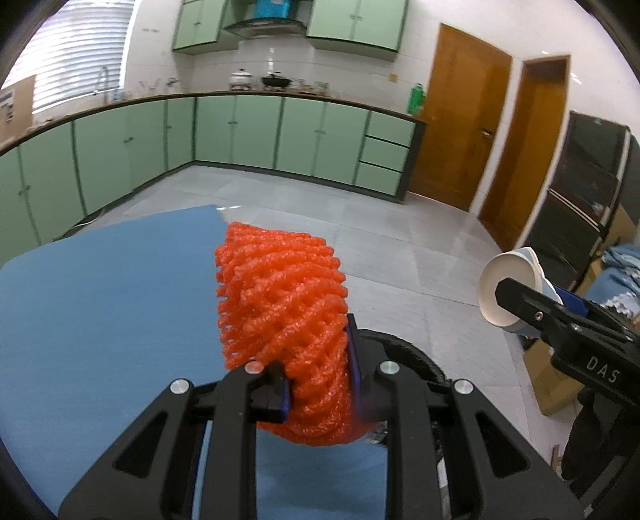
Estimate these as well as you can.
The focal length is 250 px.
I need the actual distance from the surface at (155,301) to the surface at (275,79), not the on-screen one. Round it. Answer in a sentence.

The distance from the surface at (155,301) to the surface at (275,79) is 235 cm.

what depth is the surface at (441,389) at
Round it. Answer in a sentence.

From the viewpoint of this photo, the surface at (441,389) is 7 cm away.

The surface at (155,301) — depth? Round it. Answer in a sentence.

In camera coordinates, the surface at (155,301) has a depth of 22 cm.

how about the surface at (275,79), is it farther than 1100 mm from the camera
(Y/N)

Y

